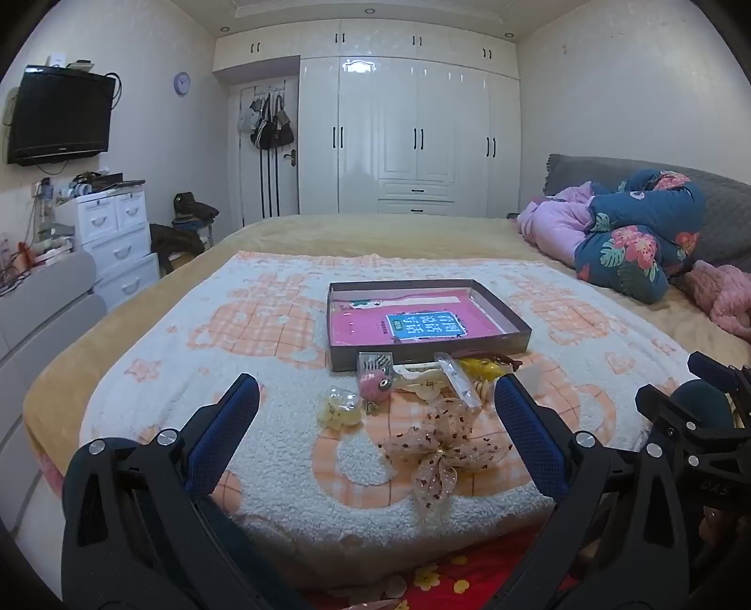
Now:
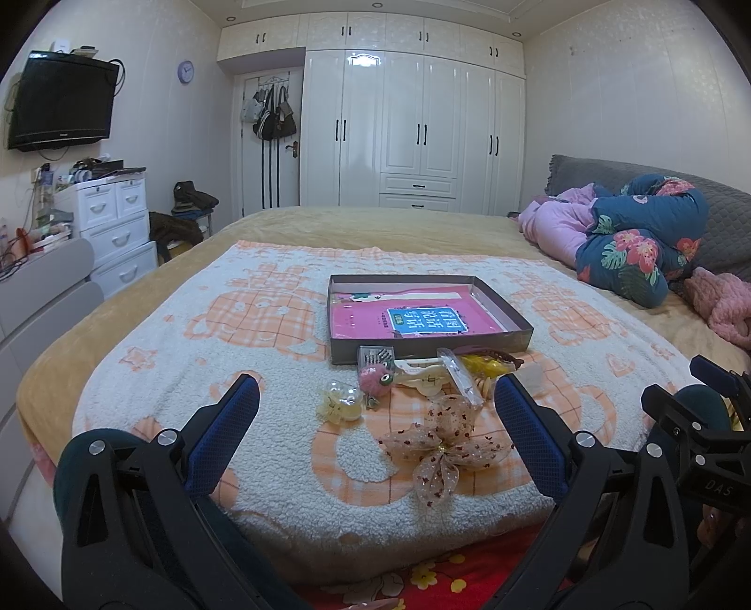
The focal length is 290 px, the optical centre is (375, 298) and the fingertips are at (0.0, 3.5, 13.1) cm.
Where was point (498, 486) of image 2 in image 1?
[496, 487]
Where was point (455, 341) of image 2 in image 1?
[454, 345]
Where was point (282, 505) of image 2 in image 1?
[285, 509]
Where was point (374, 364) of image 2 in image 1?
[373, 370]
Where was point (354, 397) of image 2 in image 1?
[353, 403]
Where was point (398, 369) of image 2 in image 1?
[396, 374]
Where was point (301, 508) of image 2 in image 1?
[303, 512]
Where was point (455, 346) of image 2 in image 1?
[452, 349]
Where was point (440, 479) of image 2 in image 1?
[439, 481]
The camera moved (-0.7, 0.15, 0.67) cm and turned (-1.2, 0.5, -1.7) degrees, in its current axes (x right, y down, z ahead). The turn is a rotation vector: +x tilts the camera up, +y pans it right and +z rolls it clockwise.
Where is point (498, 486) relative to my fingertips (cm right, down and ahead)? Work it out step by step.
Same point in image 1: (496, 487)
Lens distortion: too large to triangulate
Depth ≈ 20.7 cm
Right of the camera ≈ 11.3 cm
Down from the camera ≈ 17.2 cm
From the fingertips = (right, down, depth) - fingertips = (11.3, 17.2, 20.7) - (0.0, 3.5, 13.1) = (11.3, 13.7, 7.6) cm
Between the fingers? no
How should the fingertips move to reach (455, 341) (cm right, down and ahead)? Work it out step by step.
Same point in image 1: (454, 345)
Lens distortion: small
Without the rotation = (454, 345) rotated by (1.2, -0.5, 1.7) degrees = (450, 341)
Parallax in x = 450 - 455 = -5 px, too small to triangulate
Depth ≈ 37.2 cm
Right of the camera ≈ 10.7 cm
Down from the camera ≈ 5.7 cm
From the fingertips = (right, down, depth) - fingertips = (10.7, 5.7, 37.2) - (0.0, 3.5, 13.1) = (10.7, 2.2, 24.1) cm
Between the fingers? no
